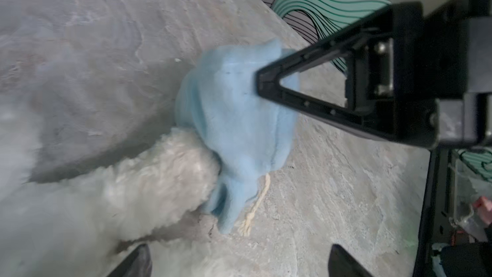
- What's the distance to the teddy bear seen at [150, 190] from the camera position?
- ~0.175 m
- Tell me whether the teddy bear seen at [150, 190] sits left of the fingers.
- yes
